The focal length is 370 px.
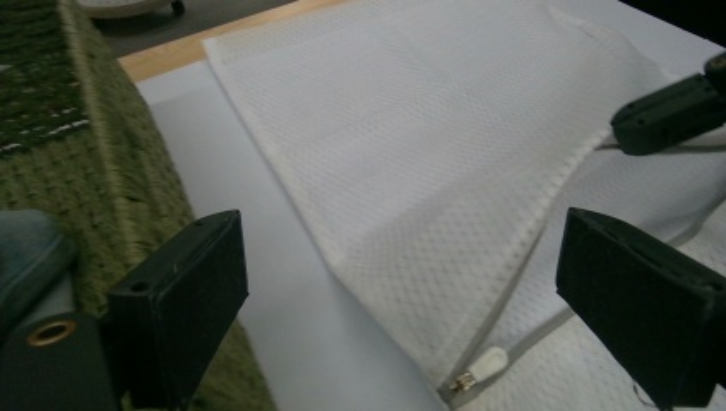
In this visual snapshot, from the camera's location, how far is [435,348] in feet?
0.676

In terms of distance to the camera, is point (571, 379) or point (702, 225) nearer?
point (571, 379)

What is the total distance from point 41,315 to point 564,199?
34.8cm

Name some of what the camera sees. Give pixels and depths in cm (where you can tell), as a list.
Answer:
- white mesh bag [411,146]
- green basket [110,172]: 14.7 cm

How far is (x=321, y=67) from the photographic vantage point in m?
0.378

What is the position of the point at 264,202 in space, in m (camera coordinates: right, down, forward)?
(-0.075, -0.002, 0.283)

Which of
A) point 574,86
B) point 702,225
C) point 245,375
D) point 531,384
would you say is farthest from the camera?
point 574,86

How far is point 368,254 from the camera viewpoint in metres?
0.255

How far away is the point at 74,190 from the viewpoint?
288 millimetres

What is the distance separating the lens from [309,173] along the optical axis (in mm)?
297

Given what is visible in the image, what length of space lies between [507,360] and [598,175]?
17.0 cm

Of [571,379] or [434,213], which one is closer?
[571,379]

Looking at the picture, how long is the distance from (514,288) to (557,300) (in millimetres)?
27

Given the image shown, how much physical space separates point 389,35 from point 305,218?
0.250 m

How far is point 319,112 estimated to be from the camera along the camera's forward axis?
339 millimetres

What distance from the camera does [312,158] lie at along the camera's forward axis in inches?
12.08

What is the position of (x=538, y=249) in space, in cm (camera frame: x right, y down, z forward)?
(12.0, 3.0, 25.4)

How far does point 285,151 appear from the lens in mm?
312
